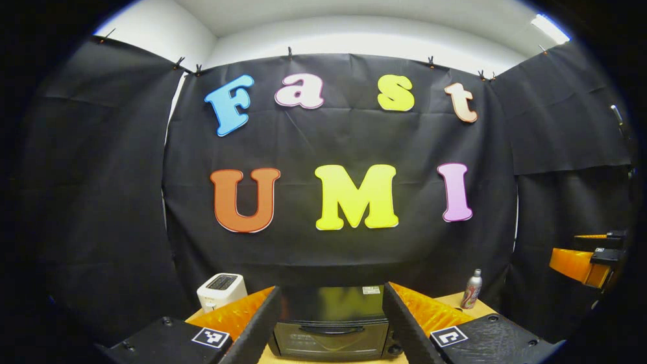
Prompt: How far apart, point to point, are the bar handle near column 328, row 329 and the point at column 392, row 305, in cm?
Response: ~30.6 centimetres

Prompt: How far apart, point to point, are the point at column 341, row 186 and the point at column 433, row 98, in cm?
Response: ~68.9 centimetres

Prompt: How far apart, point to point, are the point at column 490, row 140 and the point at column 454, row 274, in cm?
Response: ~76.1 centimetres

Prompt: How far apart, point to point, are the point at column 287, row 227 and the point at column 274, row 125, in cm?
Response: ~46.9 centimetres

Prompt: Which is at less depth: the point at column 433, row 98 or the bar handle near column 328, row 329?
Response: The bar handle near column 328, row 329 is closer.

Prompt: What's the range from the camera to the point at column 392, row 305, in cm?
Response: I'd estimate 10.5 centimetres.

